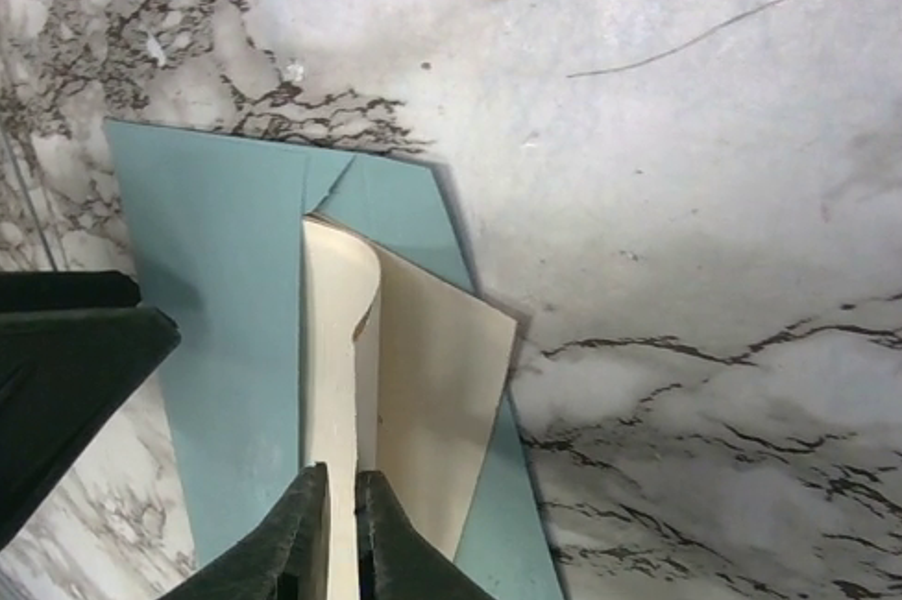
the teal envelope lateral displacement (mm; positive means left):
+36
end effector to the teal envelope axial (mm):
83
